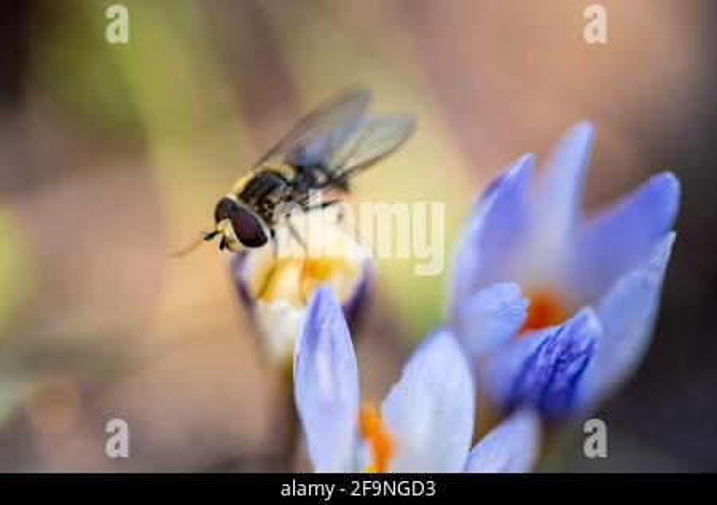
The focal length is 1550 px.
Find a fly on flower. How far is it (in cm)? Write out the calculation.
Location: (308, 168)
Edges: (204, 239), (402, 112)
Span in the image = √((402 - 204)² + (239 - 112)²) = 235 px
Physical span ≈ 1.1 cm
Depth = focal length · physical span / span in the image = 1550 · 1.1 / 235 = 7.3 cm
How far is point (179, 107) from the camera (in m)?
0.09
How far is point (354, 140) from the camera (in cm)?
7.5
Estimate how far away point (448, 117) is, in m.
0.09
